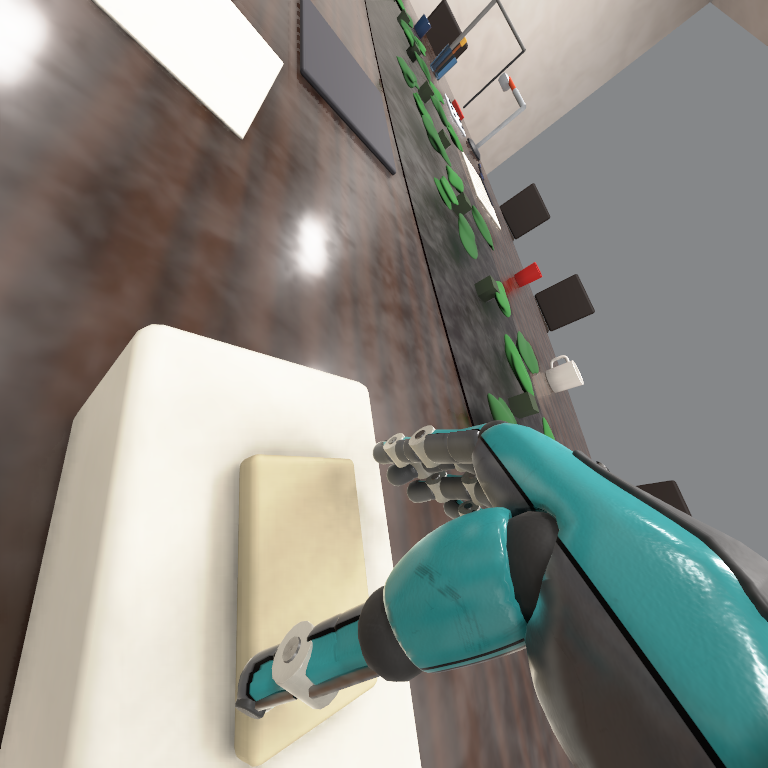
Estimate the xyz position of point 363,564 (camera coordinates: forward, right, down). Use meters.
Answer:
(0.129, -0.008, 0.070)

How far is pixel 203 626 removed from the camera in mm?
94

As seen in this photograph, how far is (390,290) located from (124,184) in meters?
0.329

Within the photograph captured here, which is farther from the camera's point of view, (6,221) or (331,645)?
(6,221)

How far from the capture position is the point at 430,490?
0.435 feet

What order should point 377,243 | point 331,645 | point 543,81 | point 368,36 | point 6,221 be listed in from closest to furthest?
point 331,645 → point 6,221 → point 377,243 → point 368,36 → point 543,81

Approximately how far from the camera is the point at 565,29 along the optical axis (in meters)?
4.220

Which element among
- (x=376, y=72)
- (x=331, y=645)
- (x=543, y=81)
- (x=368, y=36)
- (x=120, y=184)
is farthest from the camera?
(x=543, y=81)

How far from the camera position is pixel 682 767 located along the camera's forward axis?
0.029 metres

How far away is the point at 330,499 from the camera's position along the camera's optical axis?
128mm

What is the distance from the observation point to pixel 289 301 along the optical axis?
328mm

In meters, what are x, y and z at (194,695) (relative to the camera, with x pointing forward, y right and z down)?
(0.087, -0.050, 0.082)

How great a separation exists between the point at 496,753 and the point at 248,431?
42.0cm

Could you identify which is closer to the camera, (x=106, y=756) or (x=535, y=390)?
(x=106, y=756)

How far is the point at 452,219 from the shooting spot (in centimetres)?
95.9

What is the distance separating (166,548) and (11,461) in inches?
4.87

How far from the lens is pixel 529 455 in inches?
2.62

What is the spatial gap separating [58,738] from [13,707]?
0.077 meters

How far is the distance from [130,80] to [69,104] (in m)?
0.076

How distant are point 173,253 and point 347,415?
19.9cm

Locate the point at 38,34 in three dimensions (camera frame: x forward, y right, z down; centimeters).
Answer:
(23.3, -24.3, -24.6)

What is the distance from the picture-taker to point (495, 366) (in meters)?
0.757

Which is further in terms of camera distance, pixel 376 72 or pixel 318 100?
pixel 376 72
